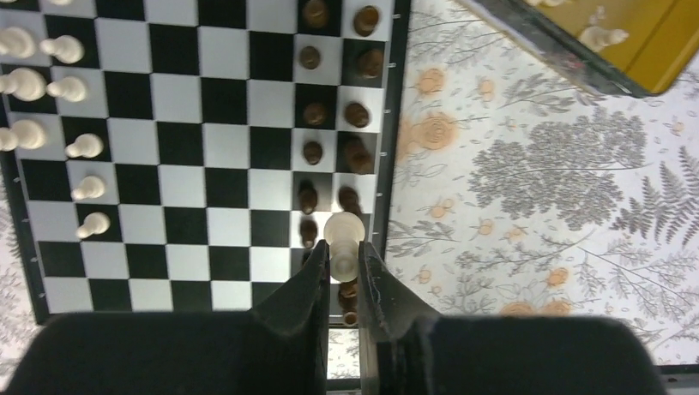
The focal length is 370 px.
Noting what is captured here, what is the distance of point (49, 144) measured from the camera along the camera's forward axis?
10.08 inches

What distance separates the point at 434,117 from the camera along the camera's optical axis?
0.957 feet

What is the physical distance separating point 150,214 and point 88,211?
4.4 centimetres

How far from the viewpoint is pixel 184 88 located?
254 mm

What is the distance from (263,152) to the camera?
0.890ft

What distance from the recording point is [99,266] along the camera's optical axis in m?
0.286

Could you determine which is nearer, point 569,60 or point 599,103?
point 569,60

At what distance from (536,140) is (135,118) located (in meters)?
0.306

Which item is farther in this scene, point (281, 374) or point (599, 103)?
point (599, 103)

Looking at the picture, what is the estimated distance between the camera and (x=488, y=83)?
28.7 centimetres

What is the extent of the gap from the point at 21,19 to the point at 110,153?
3.68 inches

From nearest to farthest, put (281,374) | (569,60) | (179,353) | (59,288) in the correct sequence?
(179,353)
(281,374)
(569,60)
(59,288)

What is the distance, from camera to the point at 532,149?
1.004 ft

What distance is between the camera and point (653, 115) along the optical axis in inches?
12.08

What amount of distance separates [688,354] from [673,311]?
64mm

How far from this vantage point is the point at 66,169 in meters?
0.262

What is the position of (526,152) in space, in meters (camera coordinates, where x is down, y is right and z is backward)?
(-0.037, 0.146, -0.307)

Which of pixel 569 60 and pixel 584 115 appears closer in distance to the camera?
pixel 569 60

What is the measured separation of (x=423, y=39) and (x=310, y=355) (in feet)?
0.849

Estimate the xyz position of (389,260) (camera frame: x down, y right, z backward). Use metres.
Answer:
(0.056, 0.035, -0.325)

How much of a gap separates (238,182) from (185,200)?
1.67 inches

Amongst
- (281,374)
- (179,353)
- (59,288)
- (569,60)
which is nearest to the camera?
(179,353)

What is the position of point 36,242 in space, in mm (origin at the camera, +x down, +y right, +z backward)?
(34, -237, -276)
